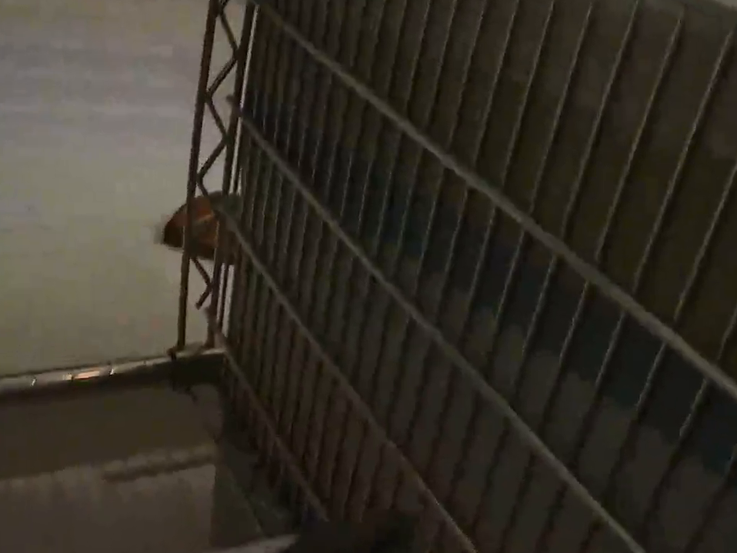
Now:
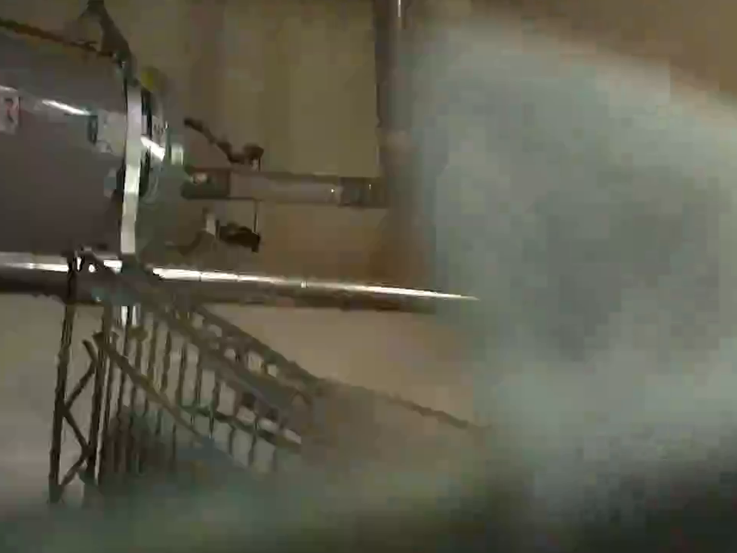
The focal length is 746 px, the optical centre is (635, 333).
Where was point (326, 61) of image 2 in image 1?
out of view
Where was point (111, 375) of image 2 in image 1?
out of view
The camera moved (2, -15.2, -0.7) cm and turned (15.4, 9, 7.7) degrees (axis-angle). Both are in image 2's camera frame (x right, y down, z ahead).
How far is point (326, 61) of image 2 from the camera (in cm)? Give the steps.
In image 1: out of view, so can't triangulate
Estimated depth ≈ 279.2 cm
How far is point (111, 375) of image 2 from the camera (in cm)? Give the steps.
In image 1: out of view, so can't triangulate
Estimated depth ≈ 43.0 cm
